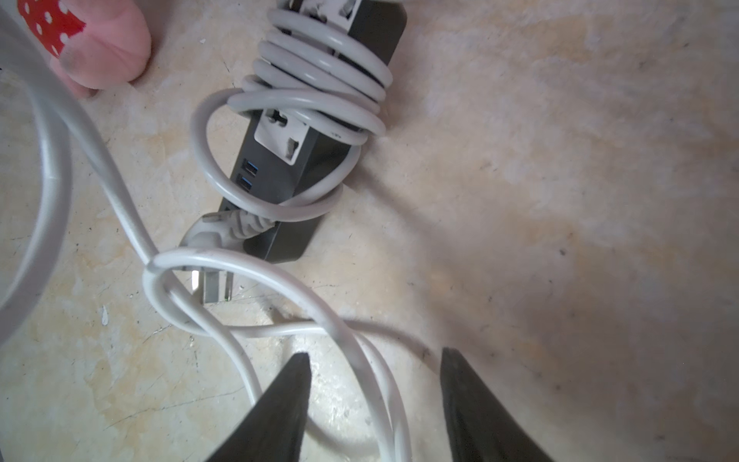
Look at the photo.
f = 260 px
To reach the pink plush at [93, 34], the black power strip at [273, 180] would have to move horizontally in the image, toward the left.
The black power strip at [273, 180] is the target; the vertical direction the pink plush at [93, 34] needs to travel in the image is down.
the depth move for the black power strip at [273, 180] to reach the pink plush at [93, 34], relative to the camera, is farther
